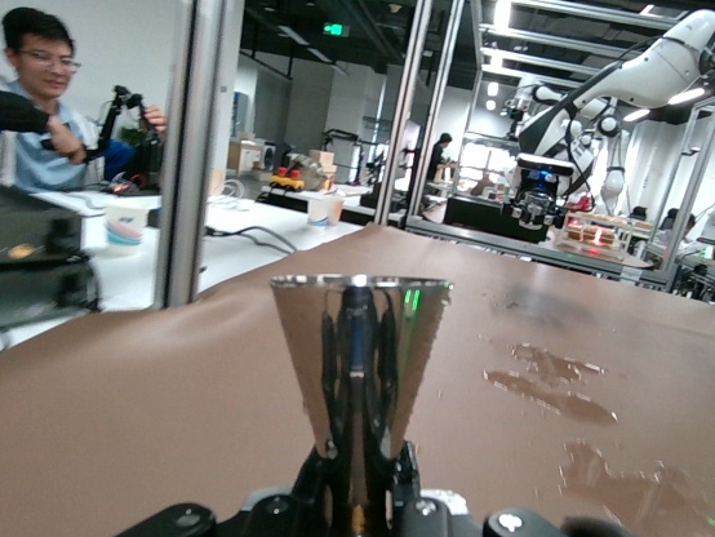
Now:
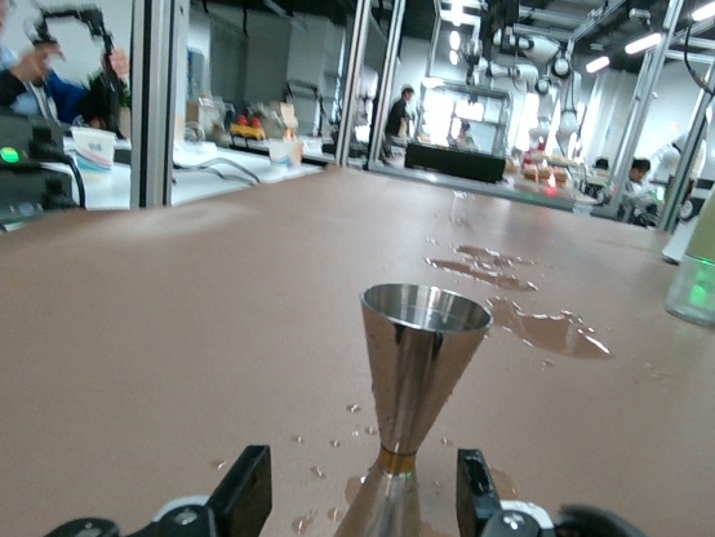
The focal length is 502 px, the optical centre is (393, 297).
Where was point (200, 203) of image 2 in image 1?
[227, 290]
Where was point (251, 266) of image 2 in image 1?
[283, 398]
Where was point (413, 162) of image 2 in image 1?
[453, 218]
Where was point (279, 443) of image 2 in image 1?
out of view
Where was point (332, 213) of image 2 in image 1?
hidden
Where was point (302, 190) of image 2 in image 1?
[339, 258]
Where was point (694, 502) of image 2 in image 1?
out of view
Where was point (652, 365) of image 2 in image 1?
out of view
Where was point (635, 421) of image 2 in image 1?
out of view
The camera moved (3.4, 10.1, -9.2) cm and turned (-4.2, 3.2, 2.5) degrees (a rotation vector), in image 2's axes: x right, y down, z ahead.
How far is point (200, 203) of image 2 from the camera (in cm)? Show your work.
In image 1: (227, 290)
Lens distortion: small
Corrected for the turn = (227, 290) rotated by (4.2, -3.2, -2.5) degrees = (194, 261)
Parallax in y = 261 − 203 = 58 px
Pixels from centre = 261 − 297 = -36 px
Depth = (focal length × move down − pixels from centre × move ahead) / parallax = (502 × 10.1 − (-36) × (-9.2)) / 58 = (5070.2 − 331.2) / 58 = 4739 / 58 = 81.7 cm
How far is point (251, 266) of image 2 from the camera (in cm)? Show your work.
In image 1: (283, 398)
Lens distortion: small
Corrected for the turn = (283, 398) rotated by (4.2, -3.2, -2.5) degrees = (259, 367)
Parallax in y = 367 − 266 = 101 px
Pixels from centre = 367 − 297 = 70 px
Depth = (focal length × move down − pixels from centre × move ahead) / parallax = (502 × 10.1 − 70 × (-9.2)) / 101 = (5070.2 − (-644)) / 101 = 5714.2 / 101 = 56.6 cm
